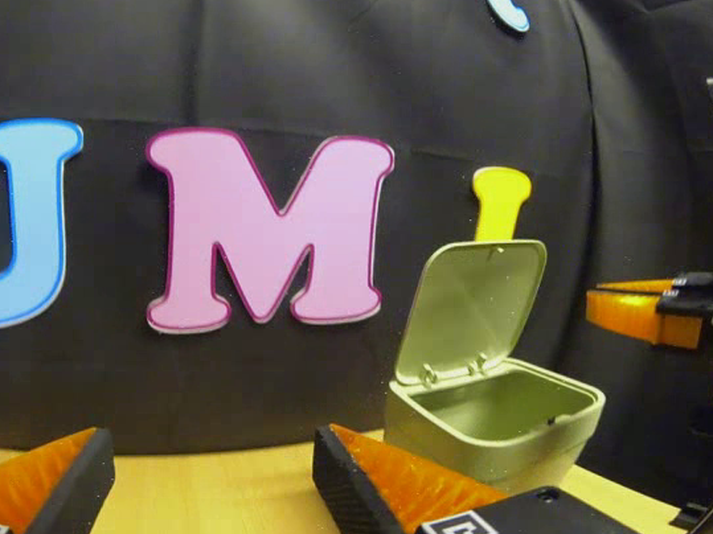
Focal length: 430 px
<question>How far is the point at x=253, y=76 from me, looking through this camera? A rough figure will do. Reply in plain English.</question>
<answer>About 509 millimetres from the camera.</answer>
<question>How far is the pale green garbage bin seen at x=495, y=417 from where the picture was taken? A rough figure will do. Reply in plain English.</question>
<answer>About 573 millimetres.</answer>
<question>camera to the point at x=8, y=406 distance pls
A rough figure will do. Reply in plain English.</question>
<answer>Close to 452 millimetres.</answer>
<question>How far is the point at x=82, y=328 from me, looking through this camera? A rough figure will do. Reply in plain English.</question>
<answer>Roughly 476 millimetres from the viewpoint.</answer>
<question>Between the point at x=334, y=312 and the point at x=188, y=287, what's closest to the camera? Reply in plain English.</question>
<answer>The closer one is the point at x=188, y=287.</answer>
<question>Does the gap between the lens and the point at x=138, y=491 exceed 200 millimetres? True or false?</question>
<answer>true</answer>
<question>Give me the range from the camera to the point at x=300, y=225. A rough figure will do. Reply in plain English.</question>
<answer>Close to 588 millimetres.</answer>
